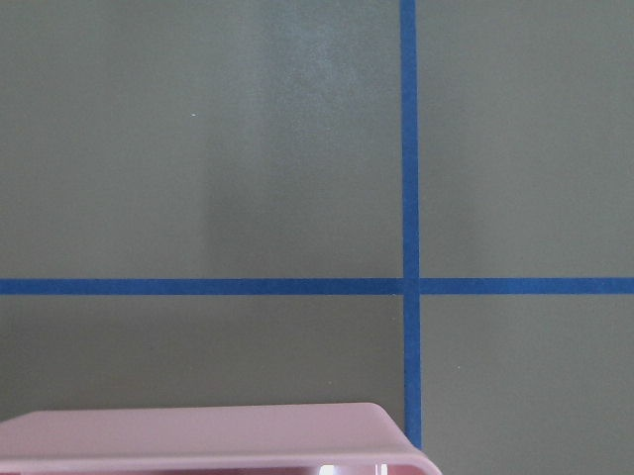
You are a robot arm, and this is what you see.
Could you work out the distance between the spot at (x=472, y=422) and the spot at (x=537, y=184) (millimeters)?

Looks like 151 millimeters.

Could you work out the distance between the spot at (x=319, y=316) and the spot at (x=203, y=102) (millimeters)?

Looks like 154 millimeters.

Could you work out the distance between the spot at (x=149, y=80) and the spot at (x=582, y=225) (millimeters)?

Looks like 288 millimeters.

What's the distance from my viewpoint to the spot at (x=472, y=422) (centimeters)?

Close to 27.6 centimeters.

